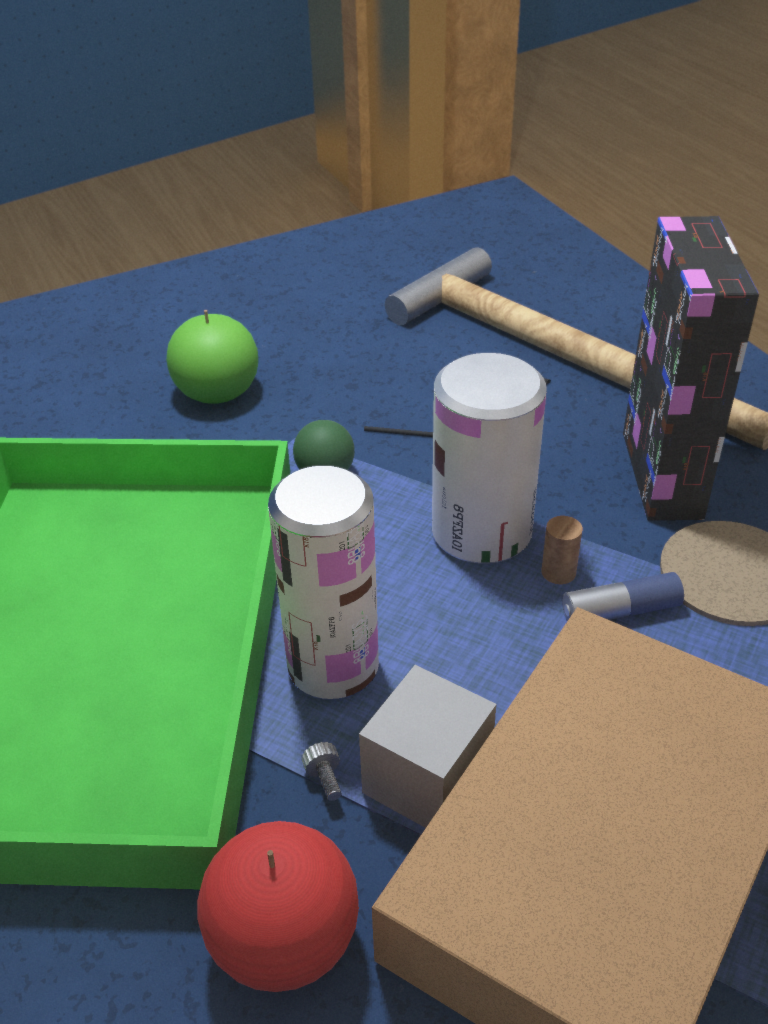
Q: Tell me the distance between the camera and the hammer at (538, 330).
A: 86 centimeters
Q: Tell me the distance between the camera and the block at (422, 743).
A: 53 centimeters
Q: Tell me the distance between the camera and the bolt at (323, 767).
A: 56 centimeters
Q: Tell me the distance between the camera and the point at (119, 345).
A: 89 centimeters
Q: Tell me the distance between the camera and the point at (607, 356).
A: 83 centimeters
Q: Tell me the distance between the camera and the box at (687, 364).
A: 64 centimeters
